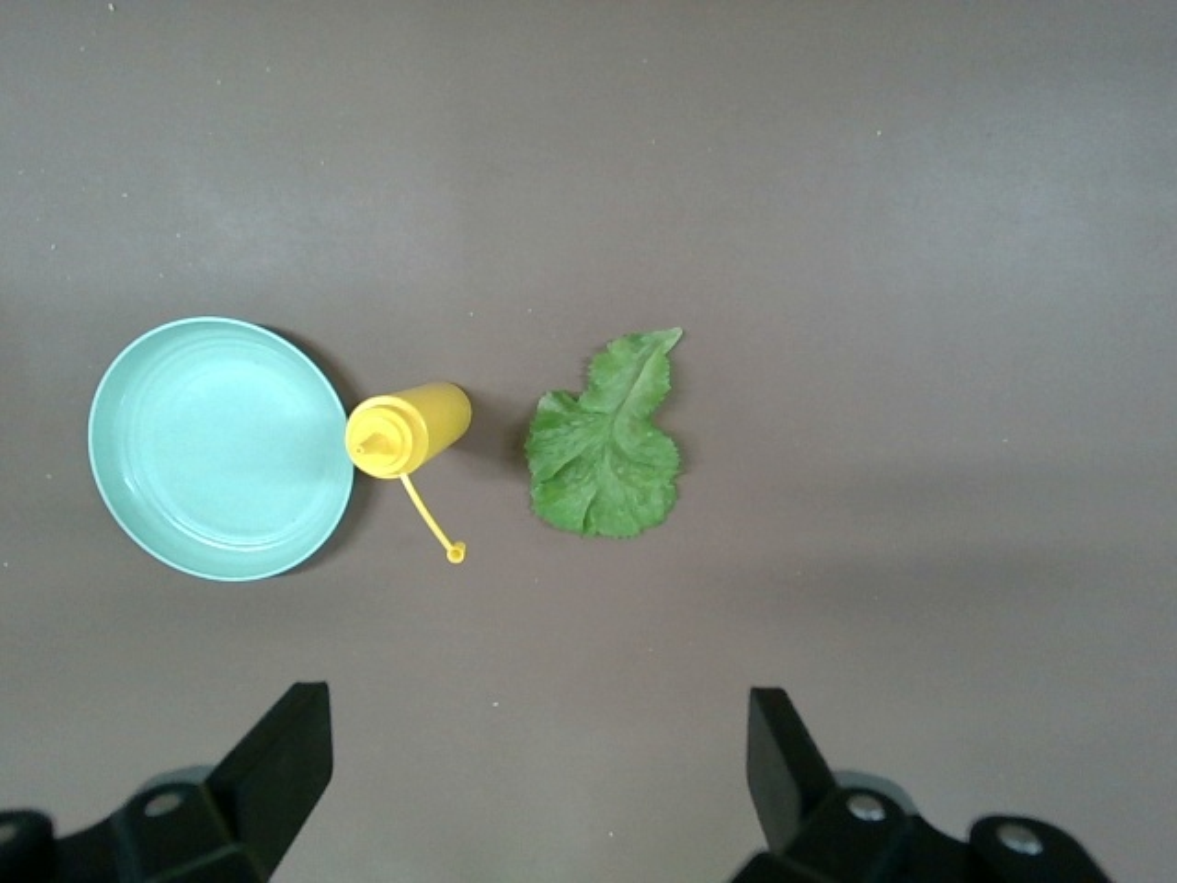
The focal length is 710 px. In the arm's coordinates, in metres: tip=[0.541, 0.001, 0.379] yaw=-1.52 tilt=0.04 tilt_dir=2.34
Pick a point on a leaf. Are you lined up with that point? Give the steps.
Leaf: at (605, 444)
Spot straight below the gripper: (588, 453)
Gap right in the picture ≈ 0.013 m
Gap up in the picture ≈ 0.006 m
Picture right, in the arm's axes = (cos(yaw), sin(yaw)) = (cos(-1.52), sin(-1.52)) = (0.051, -0.999)
Picture up, in the arm's axes = (-sin(yaw), cos(yaw)) = (0.999, 0.051)
Move = gap right × picture right + gap up × picture up = 0.013 × (0.051, -0.999) + 0.006 × (0.999, 0.051) = (0.007, -0.013) m
Goal = tip + move = (0.541, 0.001) + (0.007, -0.013) = (0.548, -0.012) m
Distance to move = √(0.007² + (-0.013)²) = 0.015 m
Lined up (within 0.02 m)? 0.015 < 0.02, so yes
